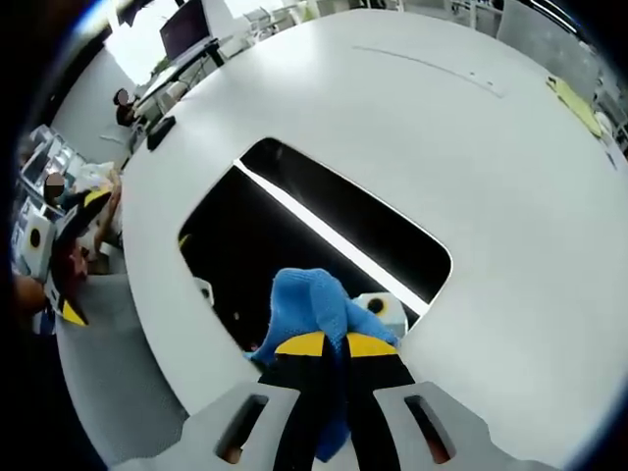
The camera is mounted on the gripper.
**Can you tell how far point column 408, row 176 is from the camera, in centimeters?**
~15.8 cm

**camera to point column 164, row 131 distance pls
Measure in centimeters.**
~32.6 cm

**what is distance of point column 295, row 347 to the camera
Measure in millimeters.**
~88 mm

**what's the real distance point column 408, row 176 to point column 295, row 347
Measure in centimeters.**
~15.1 cm

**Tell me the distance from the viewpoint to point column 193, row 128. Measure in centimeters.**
~28.8 cm

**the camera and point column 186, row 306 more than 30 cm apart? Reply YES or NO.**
NO

